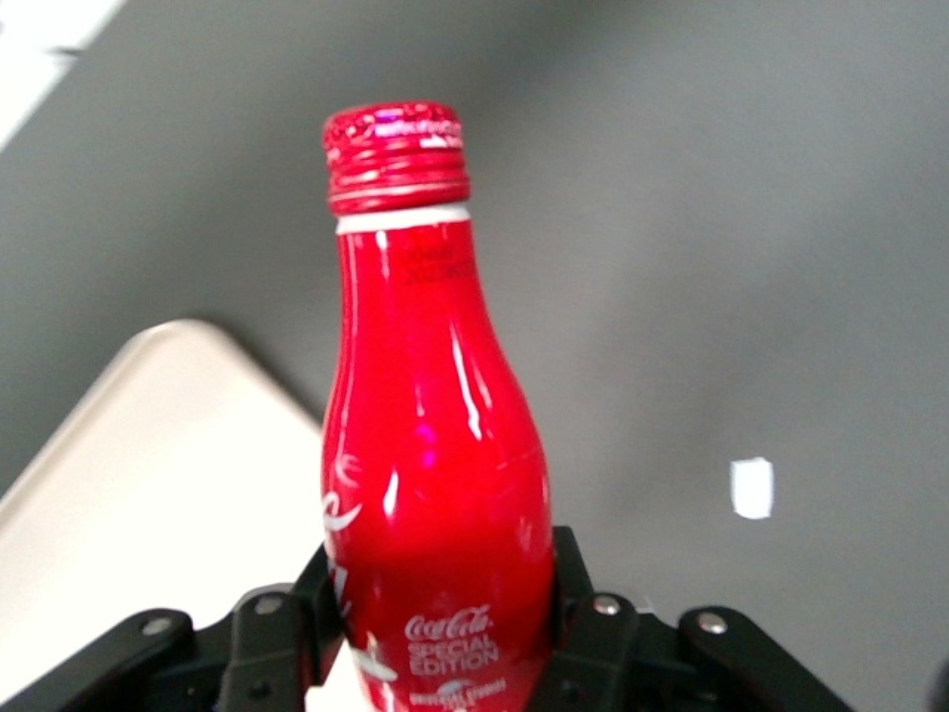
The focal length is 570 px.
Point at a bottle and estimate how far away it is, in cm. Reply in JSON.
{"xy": [436, 493], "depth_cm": 10.6}
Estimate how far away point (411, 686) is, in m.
0.11
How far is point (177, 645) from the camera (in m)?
0.10
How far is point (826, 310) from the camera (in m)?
0.29
